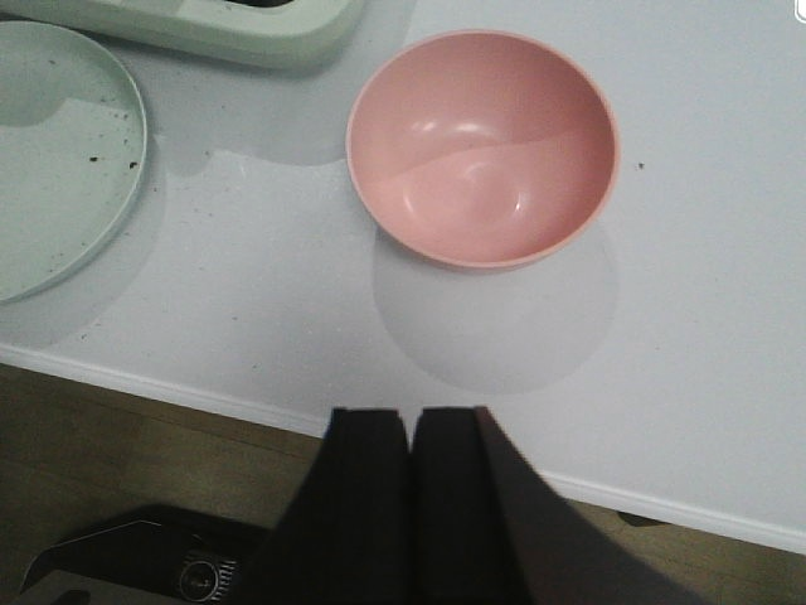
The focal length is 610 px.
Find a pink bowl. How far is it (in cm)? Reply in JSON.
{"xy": [482, 145], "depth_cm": 35.6}
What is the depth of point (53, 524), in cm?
107.6
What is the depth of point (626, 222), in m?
0.355
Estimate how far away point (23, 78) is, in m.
0.387
